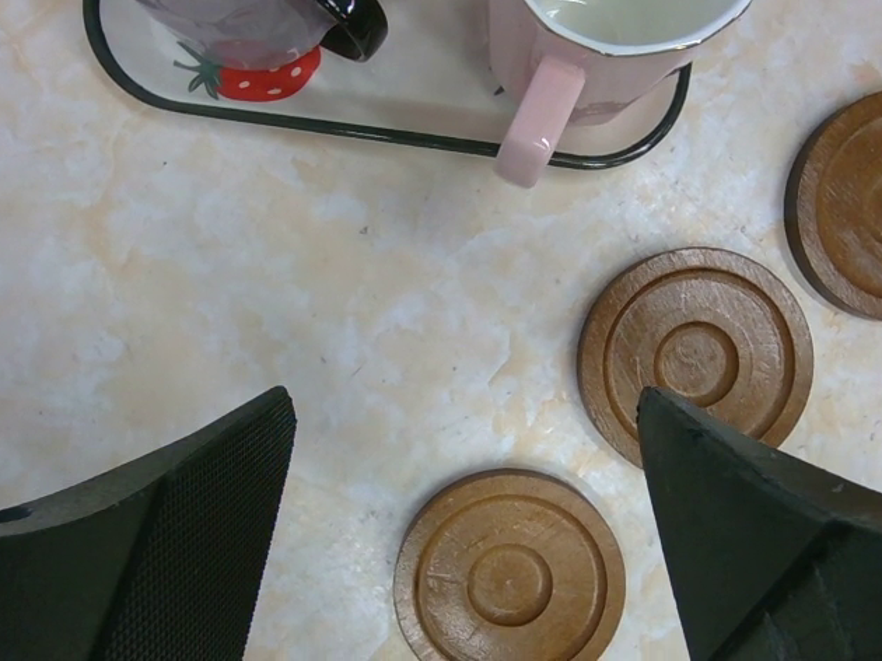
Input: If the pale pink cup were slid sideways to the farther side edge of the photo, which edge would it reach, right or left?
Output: left
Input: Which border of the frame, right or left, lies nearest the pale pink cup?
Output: right
